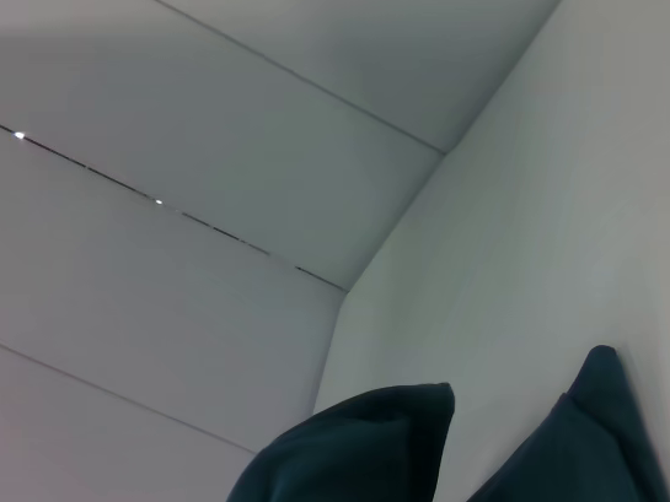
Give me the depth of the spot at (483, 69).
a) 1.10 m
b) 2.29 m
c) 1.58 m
a) 1.10 m
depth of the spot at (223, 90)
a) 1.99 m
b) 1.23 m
b) 1.23 m
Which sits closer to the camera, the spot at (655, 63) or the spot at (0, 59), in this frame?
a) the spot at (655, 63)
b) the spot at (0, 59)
a) the spot at (655, 63)
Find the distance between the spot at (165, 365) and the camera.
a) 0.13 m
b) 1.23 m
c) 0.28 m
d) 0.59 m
b) 1.23 m
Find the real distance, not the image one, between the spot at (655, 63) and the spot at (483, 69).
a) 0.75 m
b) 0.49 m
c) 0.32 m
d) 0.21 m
b) 0.49 m
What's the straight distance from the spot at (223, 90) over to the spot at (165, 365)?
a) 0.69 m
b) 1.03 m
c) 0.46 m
c) 0.46 m
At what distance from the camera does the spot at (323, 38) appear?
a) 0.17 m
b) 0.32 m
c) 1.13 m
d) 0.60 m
c) 1.13 m
